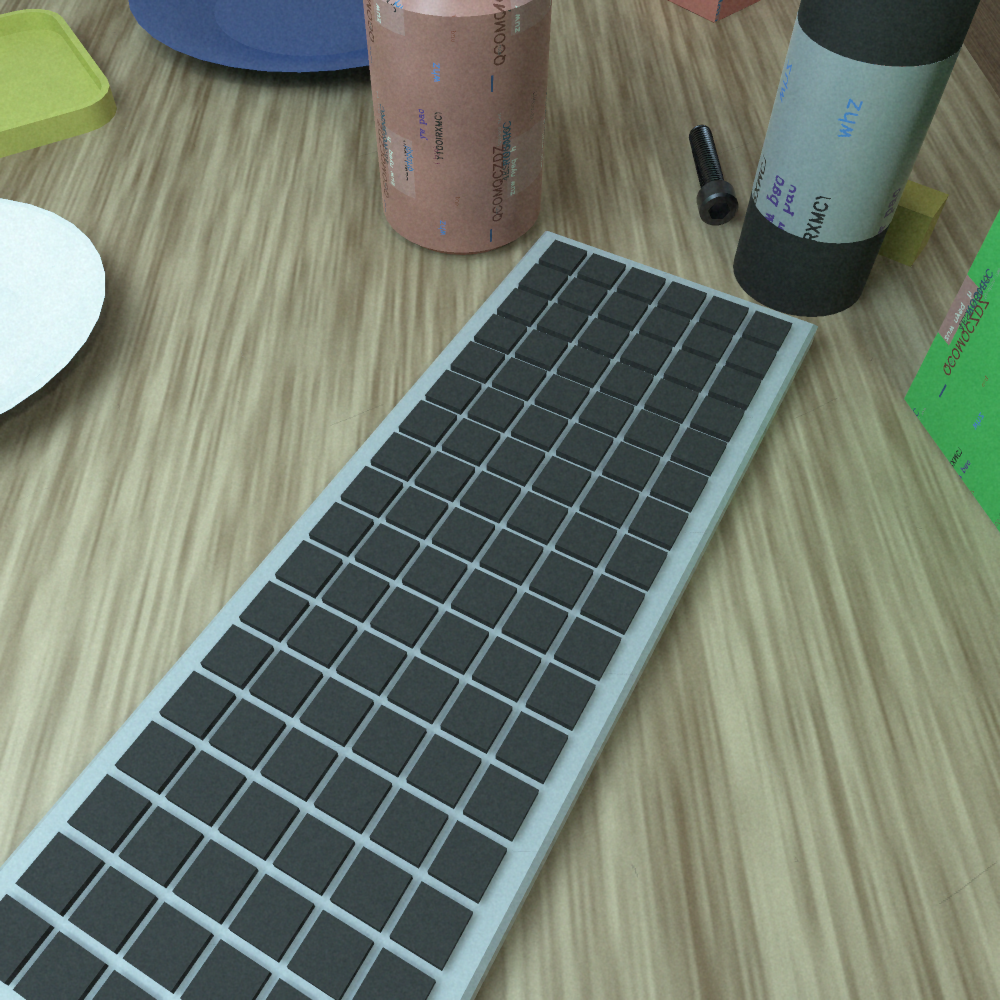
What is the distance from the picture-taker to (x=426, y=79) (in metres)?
0.375

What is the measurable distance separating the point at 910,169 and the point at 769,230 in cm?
5.8

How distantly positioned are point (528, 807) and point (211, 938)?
91 millimetres

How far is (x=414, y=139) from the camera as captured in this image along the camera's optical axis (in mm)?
398

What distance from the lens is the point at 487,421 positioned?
360 millimetres

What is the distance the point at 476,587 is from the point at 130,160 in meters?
0.325

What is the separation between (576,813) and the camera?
0.940 ft

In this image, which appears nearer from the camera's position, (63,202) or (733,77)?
(63,202)

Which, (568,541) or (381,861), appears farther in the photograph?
(568,541)

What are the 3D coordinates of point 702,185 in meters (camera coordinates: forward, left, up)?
(0.465, -0.099, 0.154)

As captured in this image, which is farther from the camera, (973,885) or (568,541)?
(568,541)

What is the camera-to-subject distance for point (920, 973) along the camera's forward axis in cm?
26.1

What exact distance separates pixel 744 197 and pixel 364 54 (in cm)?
23.0

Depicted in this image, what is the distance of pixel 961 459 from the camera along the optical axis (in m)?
0.365

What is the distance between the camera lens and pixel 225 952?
246mm

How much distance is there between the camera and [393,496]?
0.339 metres

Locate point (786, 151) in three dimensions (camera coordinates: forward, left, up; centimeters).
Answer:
(37.6, -11.3, 13.8)
